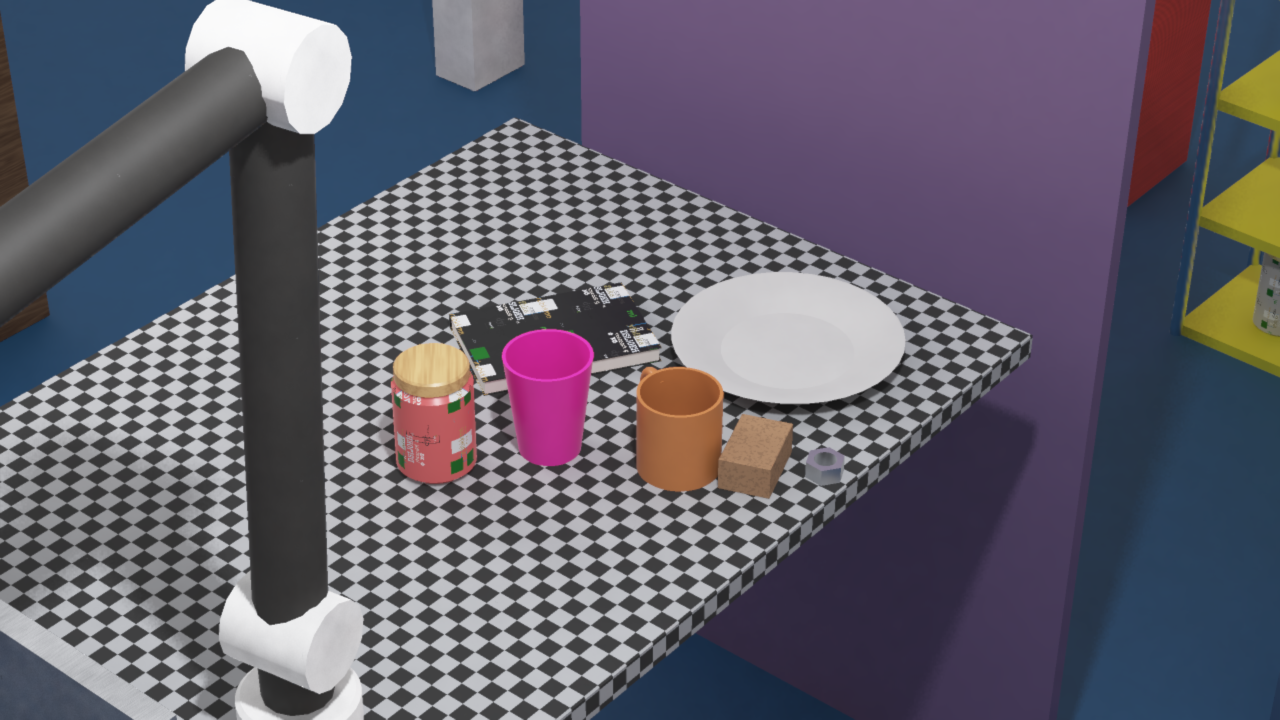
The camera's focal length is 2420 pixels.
Determine the distance from the nut at x=824, y=466 to the mug at x=678, y=428. Approx. 0.14 m.
Distance, the box at x=755, y=456 to the plate at x=789, y=337? Approx. 0.24 m.
which is deeper the box at x=755, y=456 or the spot at pixel x=307, y=487 The box at x=755, y=456.
Give me the depth of the plate at x=789, y=337. Approx. 2.37 m.
How far off is the spot at pixel x=291, y=526 from the spot at pixel x=20, y=635? Approx. 0.25 m.
depth of the nut at x=824, y=466 Approx. 2.17 m.
Say the depth of the mug at x=678, y=428. Approx. 2.13 m.
